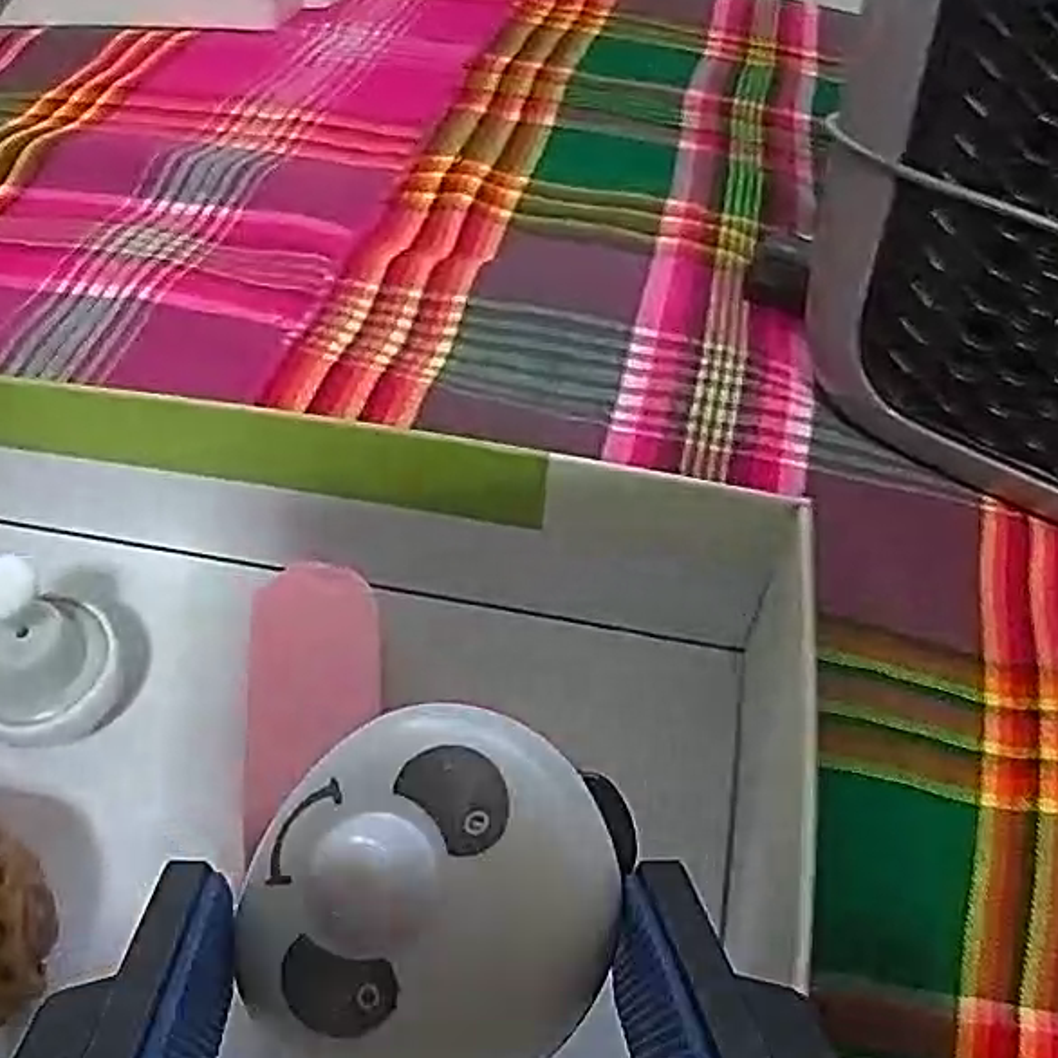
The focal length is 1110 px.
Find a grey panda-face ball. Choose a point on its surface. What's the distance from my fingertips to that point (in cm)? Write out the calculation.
Where the fingertips would meet: at (420, 919), depth ≈ 12.9 cm
Grey panda-face ball: at (434, 889), depth ≈ 10.8 cm
Forward = object depth - fingertip depth = 10.8 - 12.9 = -2.1 cm
Right of the fingertips ≈ 0.1 cm
Down from the fingertips ≈ -0.9 cm
Total distance = √(forward² + right² + down²) = √((-2.1)² + 0.1² + (-0.9)²) = 2.3 cm
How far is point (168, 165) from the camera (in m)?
0.272
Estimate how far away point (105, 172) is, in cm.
27.6
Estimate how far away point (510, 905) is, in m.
0.108
